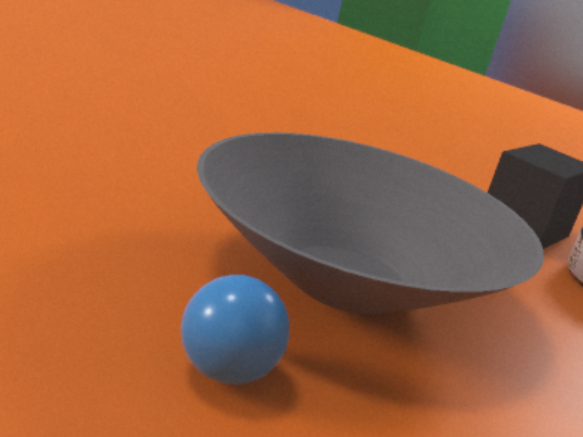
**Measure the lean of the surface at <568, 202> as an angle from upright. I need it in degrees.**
0°

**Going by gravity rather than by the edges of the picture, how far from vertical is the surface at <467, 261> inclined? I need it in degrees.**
50°

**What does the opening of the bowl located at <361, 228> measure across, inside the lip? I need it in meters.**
0.20 m

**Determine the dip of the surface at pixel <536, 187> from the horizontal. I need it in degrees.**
90°

